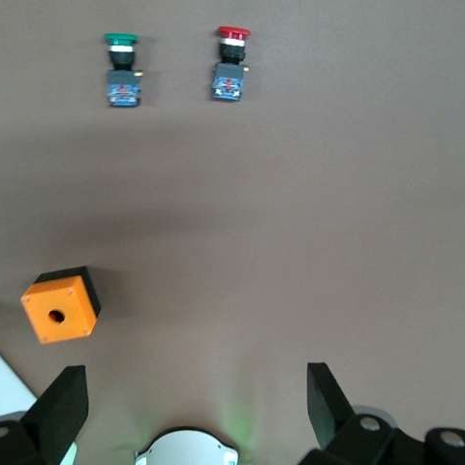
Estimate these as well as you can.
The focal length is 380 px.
Along the gripper's pointing direction, the orange box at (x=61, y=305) lies ahead of the fingertips by 33.0cm.
Measured against the claw, the orange box lies left.
